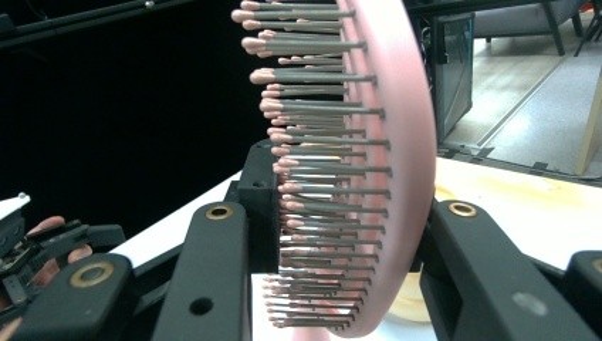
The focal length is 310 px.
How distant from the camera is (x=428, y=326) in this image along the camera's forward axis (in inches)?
10.71

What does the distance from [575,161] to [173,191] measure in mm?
1807

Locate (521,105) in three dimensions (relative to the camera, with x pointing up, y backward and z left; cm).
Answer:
(42.2, -200.7, -144.9)

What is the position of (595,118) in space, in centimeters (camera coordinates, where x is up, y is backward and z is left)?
(20.5, -122.0, -117.3)

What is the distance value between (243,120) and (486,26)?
8.641 feet

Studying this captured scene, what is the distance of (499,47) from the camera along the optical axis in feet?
10.29

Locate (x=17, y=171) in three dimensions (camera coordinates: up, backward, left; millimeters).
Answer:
(-3, -925, 854)

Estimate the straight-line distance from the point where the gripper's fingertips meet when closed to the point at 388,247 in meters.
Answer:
0.04

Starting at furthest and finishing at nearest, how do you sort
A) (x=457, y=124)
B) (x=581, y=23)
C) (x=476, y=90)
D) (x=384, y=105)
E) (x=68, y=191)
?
(x=581, y=23) > (x=476, y=90) > (x=457, y=124) > (x=68, y=191) > (x=384, y=105)

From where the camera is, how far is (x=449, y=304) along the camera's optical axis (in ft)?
0.24

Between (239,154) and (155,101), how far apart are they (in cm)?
40.3

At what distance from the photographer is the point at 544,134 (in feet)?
5.49

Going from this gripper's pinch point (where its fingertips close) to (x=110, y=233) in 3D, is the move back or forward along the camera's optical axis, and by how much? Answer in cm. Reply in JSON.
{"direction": "forward", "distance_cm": 26.6}

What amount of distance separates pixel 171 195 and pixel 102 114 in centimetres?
38.1

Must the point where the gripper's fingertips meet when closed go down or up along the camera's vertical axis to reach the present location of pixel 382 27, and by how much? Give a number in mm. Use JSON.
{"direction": "up", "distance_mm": 36}

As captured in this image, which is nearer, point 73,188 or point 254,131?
point 73,188

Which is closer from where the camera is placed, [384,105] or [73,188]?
[384,105]

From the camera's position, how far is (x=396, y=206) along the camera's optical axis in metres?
0.07

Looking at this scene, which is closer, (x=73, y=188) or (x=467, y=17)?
(x=73, y=188)

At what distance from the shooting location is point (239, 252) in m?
0.06

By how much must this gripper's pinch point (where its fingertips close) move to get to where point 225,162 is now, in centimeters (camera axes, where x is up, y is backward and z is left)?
(3.9, -122.1, 33.5)

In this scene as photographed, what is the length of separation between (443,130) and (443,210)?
1.84 meters

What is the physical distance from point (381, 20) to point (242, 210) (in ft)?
0.18

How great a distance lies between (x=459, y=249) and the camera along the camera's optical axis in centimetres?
6.4

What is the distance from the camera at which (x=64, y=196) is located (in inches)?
39.91

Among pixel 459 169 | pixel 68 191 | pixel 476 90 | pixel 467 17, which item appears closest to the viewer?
pixel 459 169

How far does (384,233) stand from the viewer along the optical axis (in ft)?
0.25
